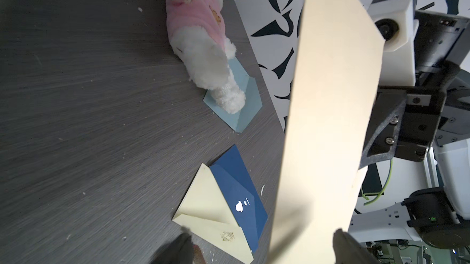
If the white plush toy switched sides relative to the gripper, would it end up on the camera's right?
yes

From the camera's view, which way should the gripper move to reach the white plush toy: right or left?
left

